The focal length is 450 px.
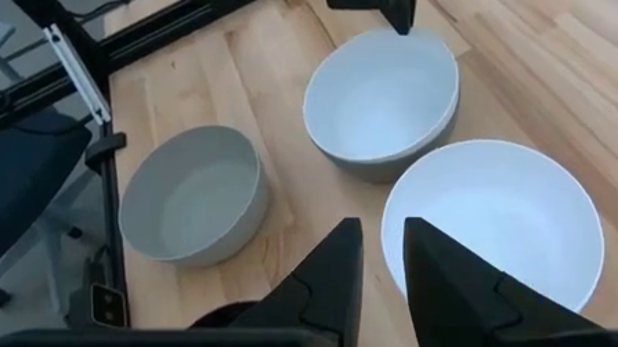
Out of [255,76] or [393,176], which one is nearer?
[393,176]

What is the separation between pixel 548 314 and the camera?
0.061m

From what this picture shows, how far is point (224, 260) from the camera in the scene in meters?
0.480

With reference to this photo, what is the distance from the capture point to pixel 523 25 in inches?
20.41

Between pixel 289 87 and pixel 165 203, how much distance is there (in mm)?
212

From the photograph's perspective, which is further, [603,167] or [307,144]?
[307,144]

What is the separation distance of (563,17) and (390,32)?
8.86 inches

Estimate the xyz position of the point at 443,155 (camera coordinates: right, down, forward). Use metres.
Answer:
(0.115, -0.015, 0.377)

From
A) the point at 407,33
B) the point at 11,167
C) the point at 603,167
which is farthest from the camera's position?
the point at 11,167

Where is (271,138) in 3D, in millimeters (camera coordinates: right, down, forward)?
(-44, -42, 553)

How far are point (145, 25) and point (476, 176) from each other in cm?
62.1

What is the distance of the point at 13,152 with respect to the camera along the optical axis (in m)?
1.430

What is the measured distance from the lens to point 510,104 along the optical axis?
0.465 metres

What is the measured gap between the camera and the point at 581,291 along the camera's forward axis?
0.976 feet

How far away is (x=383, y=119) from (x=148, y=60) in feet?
1.473

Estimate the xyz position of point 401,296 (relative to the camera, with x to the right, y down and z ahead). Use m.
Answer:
(0.082, 0.108, 0.395)

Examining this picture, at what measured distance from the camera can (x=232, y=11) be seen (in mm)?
740

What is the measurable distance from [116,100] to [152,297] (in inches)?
13.77

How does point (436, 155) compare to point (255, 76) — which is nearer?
point (436, 155)

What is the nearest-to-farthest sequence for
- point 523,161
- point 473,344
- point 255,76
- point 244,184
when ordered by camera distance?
point 473,344 < point 523,161 < point 244,184 < point 255,76

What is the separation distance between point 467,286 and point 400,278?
271 mm

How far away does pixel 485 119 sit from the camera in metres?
0.465

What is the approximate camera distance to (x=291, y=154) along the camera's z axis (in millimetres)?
530
